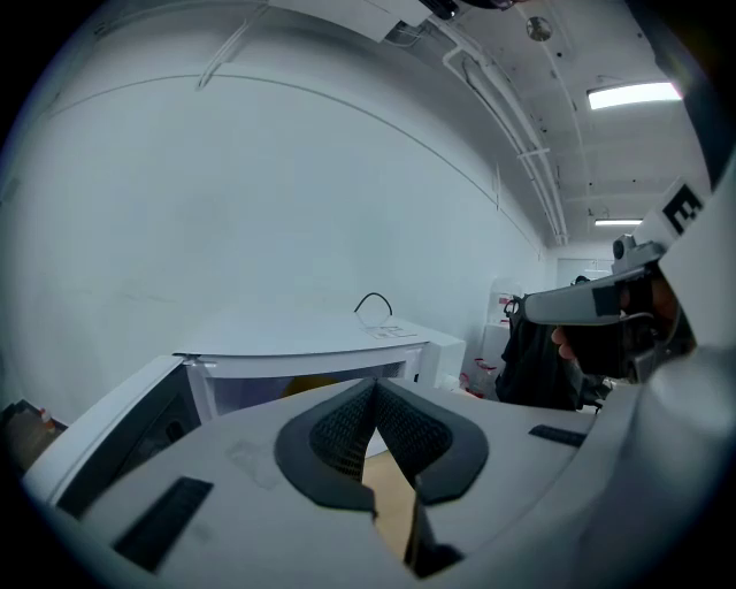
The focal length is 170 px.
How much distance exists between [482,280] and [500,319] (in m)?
0.41

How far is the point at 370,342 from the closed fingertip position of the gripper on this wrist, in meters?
0.15

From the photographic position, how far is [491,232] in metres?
1.47

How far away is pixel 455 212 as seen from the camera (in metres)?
1.16

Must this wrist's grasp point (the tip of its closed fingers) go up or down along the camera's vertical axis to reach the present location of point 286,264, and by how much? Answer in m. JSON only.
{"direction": "up", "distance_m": 0.175}

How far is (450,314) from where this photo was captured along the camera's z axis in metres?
1.22

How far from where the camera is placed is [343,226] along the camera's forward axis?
30.23 inches

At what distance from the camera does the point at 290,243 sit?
2.177 feet

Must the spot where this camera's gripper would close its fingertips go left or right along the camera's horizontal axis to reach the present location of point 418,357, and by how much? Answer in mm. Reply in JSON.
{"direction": "right", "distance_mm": 74}

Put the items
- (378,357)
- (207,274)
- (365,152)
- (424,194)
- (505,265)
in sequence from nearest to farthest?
(378,357), (207,274), (365,152), (424,194), (505,265)

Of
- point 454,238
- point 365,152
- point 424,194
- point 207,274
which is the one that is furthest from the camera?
point 454,238

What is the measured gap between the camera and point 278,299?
668 mm

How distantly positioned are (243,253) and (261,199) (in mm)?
228

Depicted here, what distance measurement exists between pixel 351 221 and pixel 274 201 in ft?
1.15

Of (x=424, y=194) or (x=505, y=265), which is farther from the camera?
(x=505, y=265)

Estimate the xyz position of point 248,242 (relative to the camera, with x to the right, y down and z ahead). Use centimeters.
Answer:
(-46.5, -20.0, 58.1)

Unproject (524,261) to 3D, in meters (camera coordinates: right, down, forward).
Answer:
(2.403, -0.496, 2.135)

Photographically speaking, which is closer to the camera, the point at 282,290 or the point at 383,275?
the point at 282,290

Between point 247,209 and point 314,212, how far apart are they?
27.4cm

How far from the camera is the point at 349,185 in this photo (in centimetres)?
75.3

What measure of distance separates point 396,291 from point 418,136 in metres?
1.08

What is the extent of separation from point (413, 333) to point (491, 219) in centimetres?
181.6

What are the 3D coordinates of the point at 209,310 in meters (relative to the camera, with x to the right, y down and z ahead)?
(-0.614, 0.063, 0.531)

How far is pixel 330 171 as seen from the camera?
69.9 cm

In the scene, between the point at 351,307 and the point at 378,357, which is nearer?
the point at 378,357

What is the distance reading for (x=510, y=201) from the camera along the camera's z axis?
1724 mm

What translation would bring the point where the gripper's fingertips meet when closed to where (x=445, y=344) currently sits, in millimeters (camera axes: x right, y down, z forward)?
(119, 31, 159)
